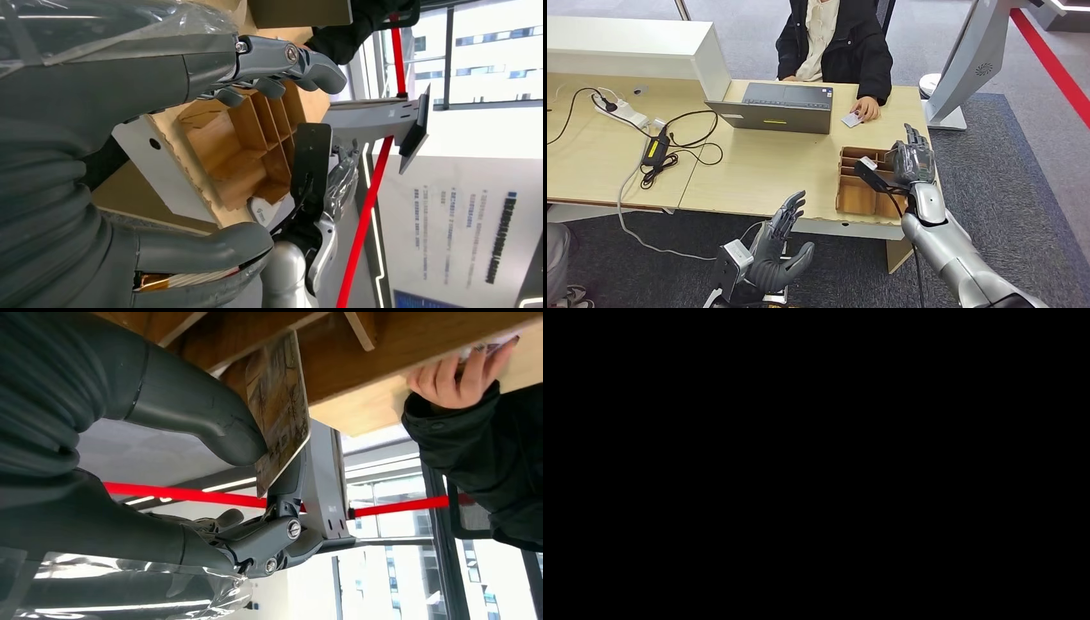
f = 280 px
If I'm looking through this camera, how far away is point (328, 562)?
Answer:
394 centimetres
